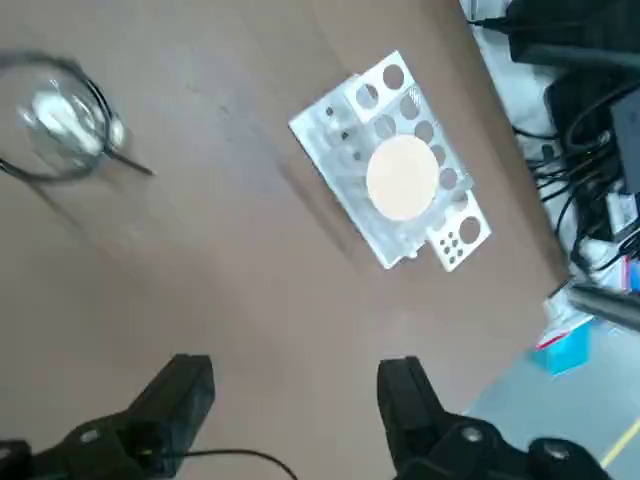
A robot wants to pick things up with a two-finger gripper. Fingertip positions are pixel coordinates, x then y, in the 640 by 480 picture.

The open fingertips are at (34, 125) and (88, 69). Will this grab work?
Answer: Yes

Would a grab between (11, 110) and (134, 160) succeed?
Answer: Yes

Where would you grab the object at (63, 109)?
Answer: [[29, 117], [122, 109]]

